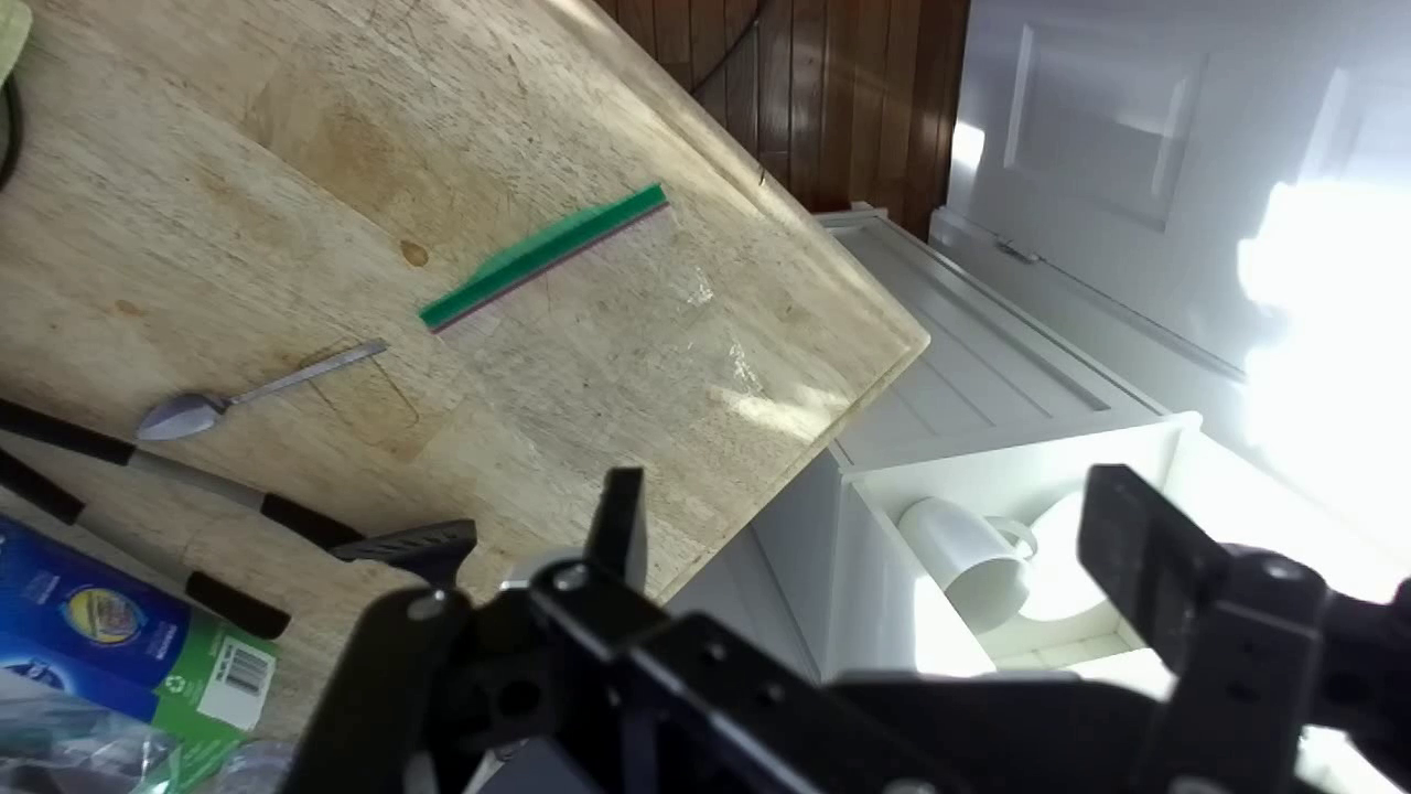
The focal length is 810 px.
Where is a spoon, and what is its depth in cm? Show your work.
Pixel: (189, 415)
Edge pixels: (137, 430), (386, 347)
Apparent size = √((386 − 137)² + (430 − 347)²) = 262 px
Actual size ≈ 15.1 cm
Distance = focal length × actual size ÷ apparent size = 810 × 15.1 ÷ 262 = 46.7 cm
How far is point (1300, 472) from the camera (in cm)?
78.9
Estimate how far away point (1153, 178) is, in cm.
96.0
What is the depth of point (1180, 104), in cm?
91.2
